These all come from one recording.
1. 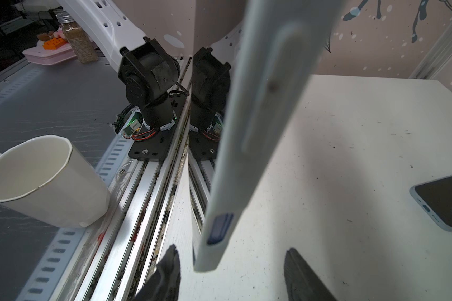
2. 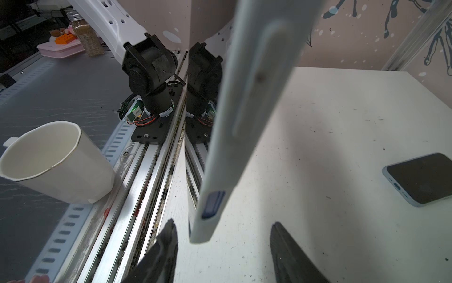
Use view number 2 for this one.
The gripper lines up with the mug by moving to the left.
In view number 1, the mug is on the left.
